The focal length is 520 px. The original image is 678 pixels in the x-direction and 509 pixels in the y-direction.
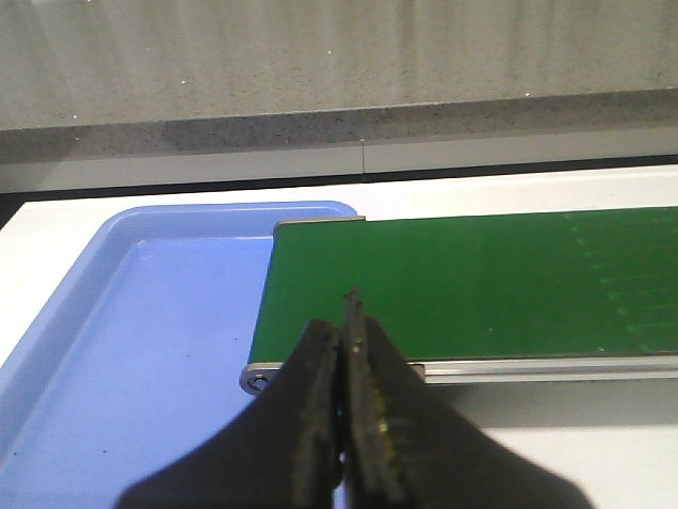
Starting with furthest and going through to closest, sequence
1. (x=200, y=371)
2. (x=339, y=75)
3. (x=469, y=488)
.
(x=339, y=75), (x=200, y=371), (x=469, y=488)

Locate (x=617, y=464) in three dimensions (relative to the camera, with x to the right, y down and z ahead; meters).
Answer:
(0.174, 0.131, 0.335)

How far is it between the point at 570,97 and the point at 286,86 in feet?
1.042

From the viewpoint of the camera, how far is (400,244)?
41.6 centimetres

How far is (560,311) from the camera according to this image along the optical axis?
0.347 metres

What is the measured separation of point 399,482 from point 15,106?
0.725 metres

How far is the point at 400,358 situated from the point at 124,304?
1.441 feet

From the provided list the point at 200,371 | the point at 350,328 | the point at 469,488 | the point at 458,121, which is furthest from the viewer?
the point at 458,121

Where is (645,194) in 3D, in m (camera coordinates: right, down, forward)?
(0.325, -0.064, 0.555)

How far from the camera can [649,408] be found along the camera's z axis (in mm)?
364

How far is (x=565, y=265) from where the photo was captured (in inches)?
15.01

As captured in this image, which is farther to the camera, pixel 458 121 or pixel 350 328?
pixel 458 121

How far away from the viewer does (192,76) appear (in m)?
0.671

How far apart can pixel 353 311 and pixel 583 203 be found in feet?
1.670

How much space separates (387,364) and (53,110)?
25.62 inches

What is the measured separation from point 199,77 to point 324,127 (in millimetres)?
203

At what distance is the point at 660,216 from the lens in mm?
416

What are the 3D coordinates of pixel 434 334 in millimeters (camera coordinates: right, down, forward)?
(62, 52, 341)

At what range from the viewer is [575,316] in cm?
34.3

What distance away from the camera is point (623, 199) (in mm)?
553

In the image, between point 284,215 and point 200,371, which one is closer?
point 200,371

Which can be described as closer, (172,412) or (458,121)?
(172,412)

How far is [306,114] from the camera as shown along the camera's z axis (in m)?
0.568
